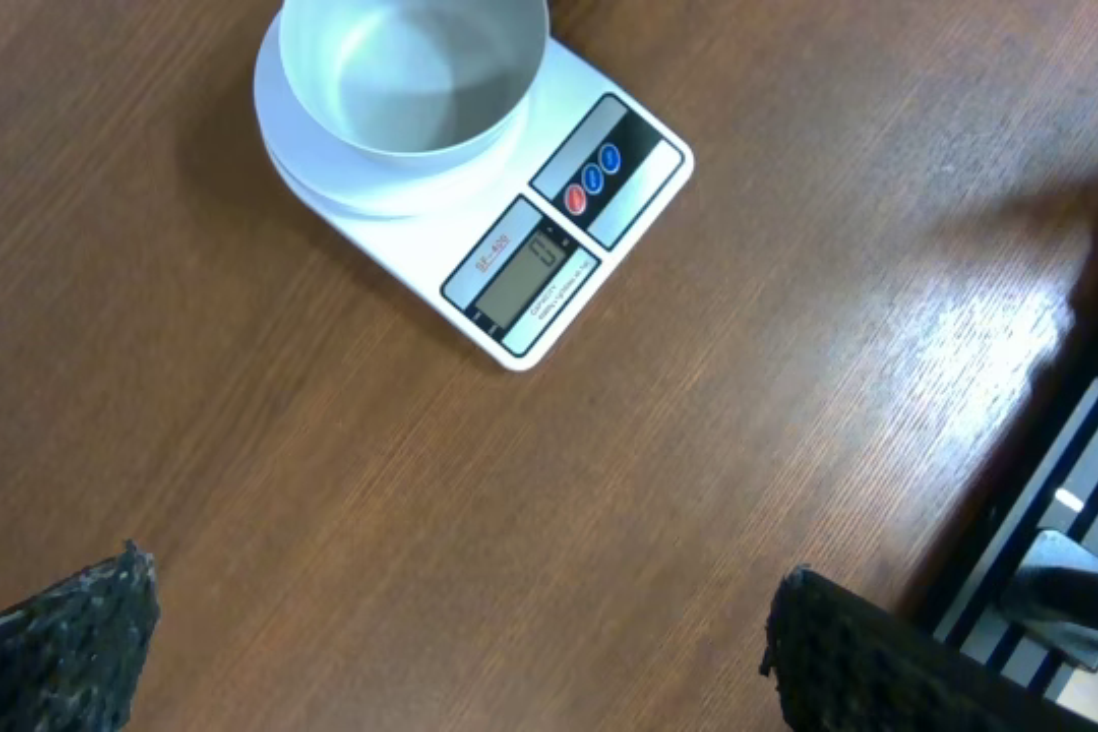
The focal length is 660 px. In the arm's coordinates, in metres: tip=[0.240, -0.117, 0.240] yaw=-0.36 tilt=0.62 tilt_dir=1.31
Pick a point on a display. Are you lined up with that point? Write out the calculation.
Display: pixel (537, 261)
Where the gripper would land if lowered vertically: (502, 509)
Error right in the image ~ 0.019 m
Error up in the image ~ 0.127 m
Image right, in the arm's axes = (cos(yaw), sin(yaw)) = (cos(-0.36), sin(-0.36)) = (0.936, -0.352)
Image up, in the arm's axes = (-sin(yaw), cos(yaw)) = (0.352, 0.936)
Move = error right * image right + error up * image up = 0.019 * (0.936, -0.352) + 0.127 * (0.352, 0.936) = (0.062, 0.112) m
Goal = tip + move = (0.240, -0.117) + (0.062, 0.112) = (0.302, -0.005) m
Distance to move = sqrt(0.062**2 + 0.112**2) = 0.128 m
Lined up (within 0.02 m)? 0.128 >= 0.02, so no
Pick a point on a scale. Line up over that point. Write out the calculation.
Scale: pixel (505, 232)
Where the gripper would land if lowered vertically: (502, 509)
Error right in the image ~ 0.002 m
Error up in the image ~ 0.141 m
Image right, in the arm's axes = (cos(yaw), sin(yaw)) = (cos(-0.36), sin(-0.36)) = (0.936, -0.352)
Image up, in the arm's axes = (-sin(yaw), cos(yaw)) = (0.352, 0.936)
Move = error right * image right + error up * image up = 0.002 * (0.936, -0.352) + 0.141 * (0.352, 0.936) = (0.052, 0.131) m
Goal = tip + move = (0.240, -0.117) + (0.052, 0.131) = (0.292, 0.014) m
Distance to move = sqrt(0.052**2 + 0.131**2) = 0.141 m
Lined up before the move (within 0.02 m)? 0.141 >= 0.02, so no
